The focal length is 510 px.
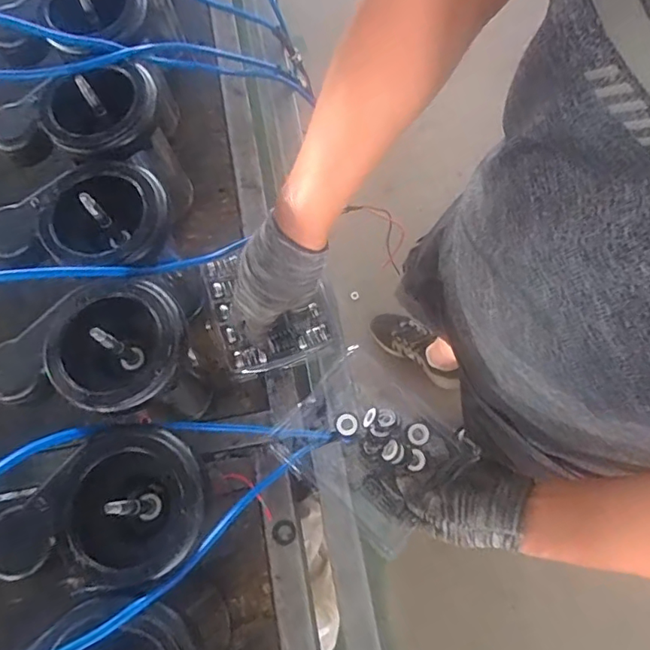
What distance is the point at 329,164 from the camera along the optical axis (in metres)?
0.460

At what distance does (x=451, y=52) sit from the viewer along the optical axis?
0.392m

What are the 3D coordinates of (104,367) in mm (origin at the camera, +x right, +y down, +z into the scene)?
(-198, 38, 456)

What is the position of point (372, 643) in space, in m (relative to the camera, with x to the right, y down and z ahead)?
(0.050, 0.335, 0.536)

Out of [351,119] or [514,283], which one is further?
[351,119]

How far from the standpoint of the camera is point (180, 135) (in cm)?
71.7

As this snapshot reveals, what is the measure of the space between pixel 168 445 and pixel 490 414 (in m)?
0.351

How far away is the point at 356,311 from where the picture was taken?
1502mm

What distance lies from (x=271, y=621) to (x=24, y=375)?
13.55 inches

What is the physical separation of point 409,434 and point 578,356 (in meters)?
0.270

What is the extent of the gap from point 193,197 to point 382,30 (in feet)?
1.203

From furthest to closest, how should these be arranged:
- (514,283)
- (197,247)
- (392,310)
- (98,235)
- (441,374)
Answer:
1. (392,310)
2. (441,374)
3. (197,247)
4. (98,235)
5. (514,283)

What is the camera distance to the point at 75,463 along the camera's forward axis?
40.6 centimetres

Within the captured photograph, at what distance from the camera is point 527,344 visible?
0.345 metres

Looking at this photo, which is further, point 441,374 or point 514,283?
point 441,374

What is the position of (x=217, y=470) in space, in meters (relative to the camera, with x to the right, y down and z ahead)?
(-0.121, 0.165, 0.577)

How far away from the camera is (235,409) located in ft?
1.963

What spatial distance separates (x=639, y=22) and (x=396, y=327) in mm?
1198

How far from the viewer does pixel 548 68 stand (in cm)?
26.6

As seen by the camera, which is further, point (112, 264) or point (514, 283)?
point (112, 264)

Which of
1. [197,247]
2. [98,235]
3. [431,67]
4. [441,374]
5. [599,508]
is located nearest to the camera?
[431,67]

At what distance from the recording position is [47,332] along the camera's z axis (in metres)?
0.437

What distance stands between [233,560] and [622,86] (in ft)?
1.762
